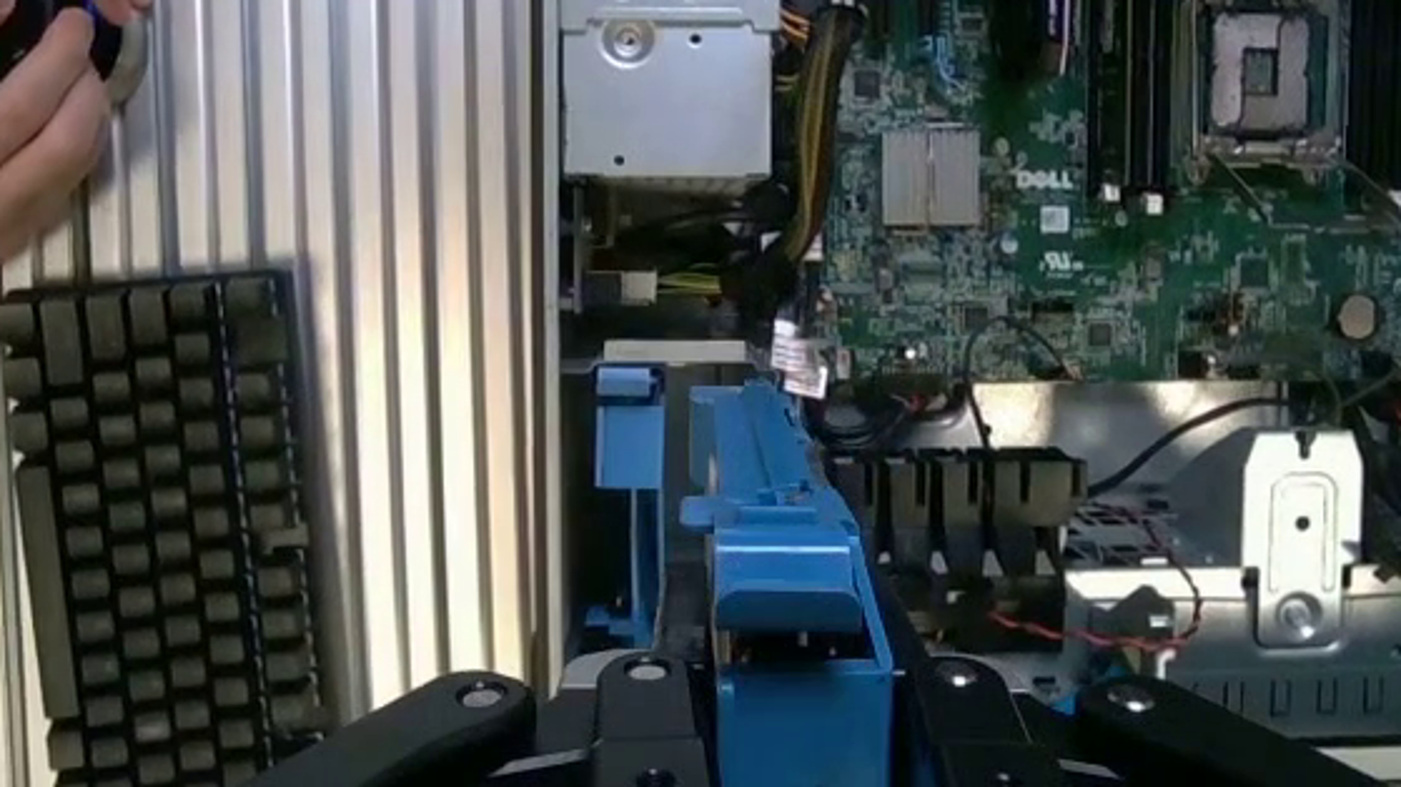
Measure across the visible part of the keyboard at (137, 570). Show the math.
Real size ≈ 11.9 cm
Edge pixels: (30, 583), (304, 551)
Apparent size = √((304 − 30)² + (583 − 551)²) = 276 px
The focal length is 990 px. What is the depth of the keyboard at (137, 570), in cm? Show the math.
Distance from the camera = focal length × real size / apparent size = 990 × 11.9 / 276 = 42.7 cm
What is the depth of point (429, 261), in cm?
46.7
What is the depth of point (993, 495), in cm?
38.3
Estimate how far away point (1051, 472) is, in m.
0.382
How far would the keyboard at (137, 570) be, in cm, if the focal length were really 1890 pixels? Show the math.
Distance from the camera = focal length × real size / apparent size = 1890 × 11.9 / 276 = 81.5 cm
